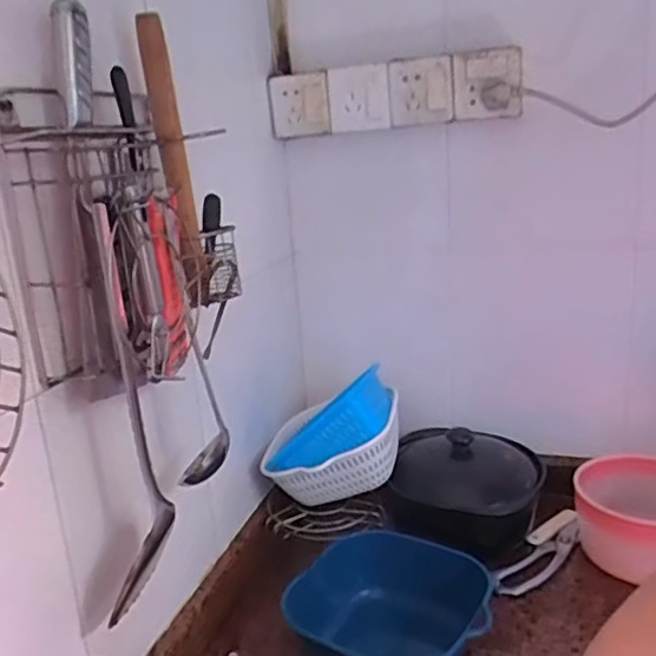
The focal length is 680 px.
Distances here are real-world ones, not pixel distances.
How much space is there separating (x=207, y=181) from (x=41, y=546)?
2.010 ft

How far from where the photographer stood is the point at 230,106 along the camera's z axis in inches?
36.28

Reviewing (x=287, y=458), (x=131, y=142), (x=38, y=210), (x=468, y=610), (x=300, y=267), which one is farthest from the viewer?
(x=300, y=267)

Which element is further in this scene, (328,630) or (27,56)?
(328,630)

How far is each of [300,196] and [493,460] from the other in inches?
18.25

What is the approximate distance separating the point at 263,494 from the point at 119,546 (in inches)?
12.12

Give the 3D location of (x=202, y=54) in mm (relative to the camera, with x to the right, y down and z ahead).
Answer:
(-162, -353, 880)

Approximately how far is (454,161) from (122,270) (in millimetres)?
551

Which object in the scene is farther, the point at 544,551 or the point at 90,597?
the point at 544,551

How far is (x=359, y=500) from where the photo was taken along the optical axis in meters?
0.909

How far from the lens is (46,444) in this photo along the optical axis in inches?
21.46

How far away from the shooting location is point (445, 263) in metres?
1.107

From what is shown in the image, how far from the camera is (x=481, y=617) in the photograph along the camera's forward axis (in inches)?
26.63

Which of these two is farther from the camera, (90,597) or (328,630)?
(328,630)

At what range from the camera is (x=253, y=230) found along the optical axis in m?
1.048

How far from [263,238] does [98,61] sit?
0.462 metres

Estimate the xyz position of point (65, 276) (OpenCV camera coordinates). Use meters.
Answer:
(-0.197, -0.038, 0.511)

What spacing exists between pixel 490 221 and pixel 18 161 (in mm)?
704

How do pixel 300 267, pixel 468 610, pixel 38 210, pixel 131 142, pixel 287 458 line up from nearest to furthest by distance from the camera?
pixel 38 210 → pixel 131 142 → pixel 468 610 → pixel 287 458 → pixel 300 267

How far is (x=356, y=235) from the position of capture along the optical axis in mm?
1063

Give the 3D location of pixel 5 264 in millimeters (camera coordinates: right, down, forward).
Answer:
(-239, -47, 504)

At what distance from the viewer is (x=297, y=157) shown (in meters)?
0.964

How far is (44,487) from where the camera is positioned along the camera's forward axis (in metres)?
0.542
